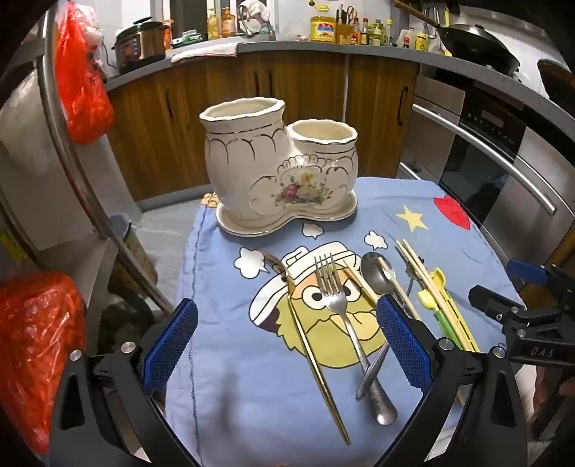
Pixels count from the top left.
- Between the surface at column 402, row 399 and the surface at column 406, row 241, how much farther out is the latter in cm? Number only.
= 12.9
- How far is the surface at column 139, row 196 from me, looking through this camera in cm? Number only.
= 104.0
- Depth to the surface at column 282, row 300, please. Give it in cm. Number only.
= 21.3
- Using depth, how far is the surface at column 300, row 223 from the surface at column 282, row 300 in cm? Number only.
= 10.9
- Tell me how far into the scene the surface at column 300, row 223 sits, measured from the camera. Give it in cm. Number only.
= 28.4
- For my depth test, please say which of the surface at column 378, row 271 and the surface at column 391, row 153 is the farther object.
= surface at column 391, row 153
